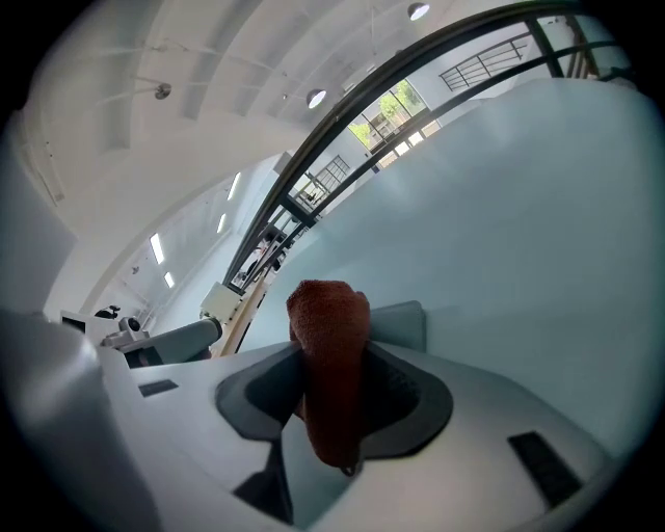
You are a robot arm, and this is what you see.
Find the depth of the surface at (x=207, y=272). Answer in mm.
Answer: It's 5028 millimeters away.
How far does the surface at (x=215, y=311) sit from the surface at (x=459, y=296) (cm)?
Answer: The distance is about 147.0 centimeters.
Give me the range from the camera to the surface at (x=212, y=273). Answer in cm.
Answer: 515.6 centimeters, roughly.
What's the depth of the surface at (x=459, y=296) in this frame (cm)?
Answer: Around 9.5 centimeters.
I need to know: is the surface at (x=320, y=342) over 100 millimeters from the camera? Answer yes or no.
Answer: no
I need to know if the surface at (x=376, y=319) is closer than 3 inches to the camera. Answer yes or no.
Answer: no
